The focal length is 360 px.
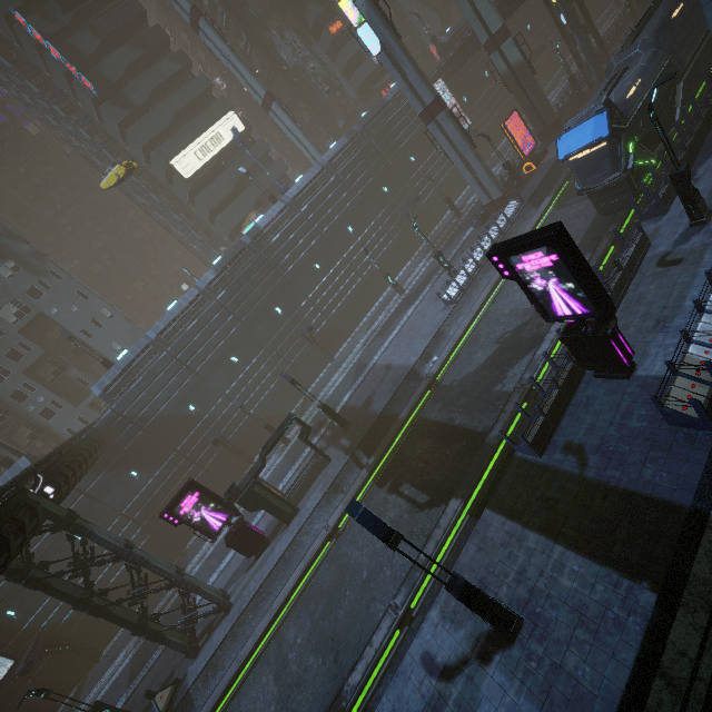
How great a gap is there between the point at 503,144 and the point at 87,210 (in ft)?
214

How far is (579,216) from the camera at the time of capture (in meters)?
22.9

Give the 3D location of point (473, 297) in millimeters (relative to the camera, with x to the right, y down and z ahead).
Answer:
(8170, -4066, 24781)

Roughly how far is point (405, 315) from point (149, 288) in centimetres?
5195

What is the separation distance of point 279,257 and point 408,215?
15.3 metres

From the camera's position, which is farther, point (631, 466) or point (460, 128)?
point (460, 128)

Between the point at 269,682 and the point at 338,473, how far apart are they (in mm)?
9459

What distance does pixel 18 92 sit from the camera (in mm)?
42406

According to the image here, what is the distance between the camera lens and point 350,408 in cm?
2538

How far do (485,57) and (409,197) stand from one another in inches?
917

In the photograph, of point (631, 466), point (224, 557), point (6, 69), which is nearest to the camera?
point (631, 466)

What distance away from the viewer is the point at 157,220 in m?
50.0

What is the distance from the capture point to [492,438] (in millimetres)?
14688

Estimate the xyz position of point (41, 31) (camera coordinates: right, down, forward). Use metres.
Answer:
(-31.26, -32.25, 35.41)

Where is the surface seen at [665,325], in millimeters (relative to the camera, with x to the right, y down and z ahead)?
(10525, -1039, 12094)

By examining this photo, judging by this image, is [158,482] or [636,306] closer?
[636,306]

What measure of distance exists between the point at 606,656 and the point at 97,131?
60.9 m

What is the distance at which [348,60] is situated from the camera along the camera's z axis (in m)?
48.4

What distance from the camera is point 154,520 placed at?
29406 mm

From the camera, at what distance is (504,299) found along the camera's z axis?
2261 centimetres

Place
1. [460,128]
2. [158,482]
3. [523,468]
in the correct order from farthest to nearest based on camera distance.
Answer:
[158,482] → [460,128] → [523,468]

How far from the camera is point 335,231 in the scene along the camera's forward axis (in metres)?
36.7

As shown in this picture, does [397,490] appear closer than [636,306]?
No
